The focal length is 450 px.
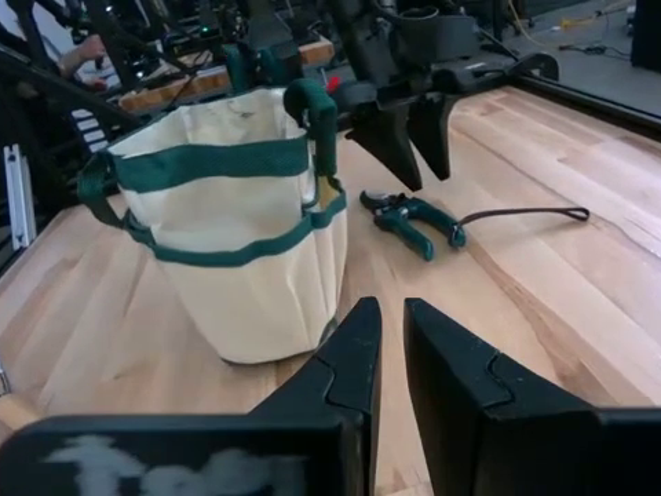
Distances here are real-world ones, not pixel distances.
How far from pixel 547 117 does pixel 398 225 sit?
296 millimetres

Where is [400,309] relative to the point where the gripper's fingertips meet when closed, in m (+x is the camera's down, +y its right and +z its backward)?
(0.027, 0.034, -0.216)

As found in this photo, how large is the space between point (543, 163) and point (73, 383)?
467mm

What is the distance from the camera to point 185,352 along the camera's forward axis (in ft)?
1.12

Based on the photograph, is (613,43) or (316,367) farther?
(613,43)

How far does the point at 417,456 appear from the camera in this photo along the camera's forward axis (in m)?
0.23

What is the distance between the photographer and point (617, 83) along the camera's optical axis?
2.82 metres

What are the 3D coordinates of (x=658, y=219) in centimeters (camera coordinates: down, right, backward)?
(-2.2, 25.6, -33.2)

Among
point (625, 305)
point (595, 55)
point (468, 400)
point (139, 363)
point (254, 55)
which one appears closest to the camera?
point (468, 400)

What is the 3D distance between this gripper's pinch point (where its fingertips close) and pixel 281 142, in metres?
0.13

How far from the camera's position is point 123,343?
37.0 centimetres

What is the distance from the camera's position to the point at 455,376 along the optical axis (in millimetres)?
68

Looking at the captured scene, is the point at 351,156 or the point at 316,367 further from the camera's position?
the point at 351,156

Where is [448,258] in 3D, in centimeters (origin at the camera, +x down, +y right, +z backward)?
(0.8, 9.6, -35.9)

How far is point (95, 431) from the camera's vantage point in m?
0.04

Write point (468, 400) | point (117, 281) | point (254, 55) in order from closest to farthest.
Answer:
1. point (468, 400)
2. point (117, 281)
3. point (254, 55)

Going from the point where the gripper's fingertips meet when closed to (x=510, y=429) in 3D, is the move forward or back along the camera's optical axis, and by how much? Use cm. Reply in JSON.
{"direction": "back", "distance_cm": 5.8}

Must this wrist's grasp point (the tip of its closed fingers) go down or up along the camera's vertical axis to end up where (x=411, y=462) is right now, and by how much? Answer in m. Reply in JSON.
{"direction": "down", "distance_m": 0.091}

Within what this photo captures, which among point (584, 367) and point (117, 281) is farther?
point (117, 281)

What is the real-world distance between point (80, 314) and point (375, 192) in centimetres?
30.9

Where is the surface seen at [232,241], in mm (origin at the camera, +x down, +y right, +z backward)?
(-3, -52, -241)

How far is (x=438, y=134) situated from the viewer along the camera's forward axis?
424 mm

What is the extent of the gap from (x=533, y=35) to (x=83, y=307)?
4.84 meters

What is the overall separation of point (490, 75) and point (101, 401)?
26.50 inches

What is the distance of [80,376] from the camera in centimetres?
34.8

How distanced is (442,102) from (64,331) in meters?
0.40

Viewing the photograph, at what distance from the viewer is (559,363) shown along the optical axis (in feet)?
0.82
